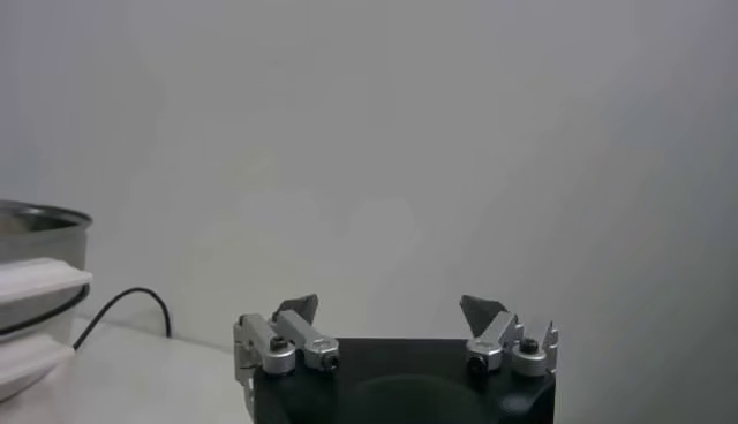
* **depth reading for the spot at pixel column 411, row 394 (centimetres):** 13
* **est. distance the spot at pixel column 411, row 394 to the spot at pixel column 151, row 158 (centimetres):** 65
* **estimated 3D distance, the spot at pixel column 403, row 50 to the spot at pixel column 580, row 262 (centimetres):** 38
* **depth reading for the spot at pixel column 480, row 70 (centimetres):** 52
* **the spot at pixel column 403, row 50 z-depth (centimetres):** 54
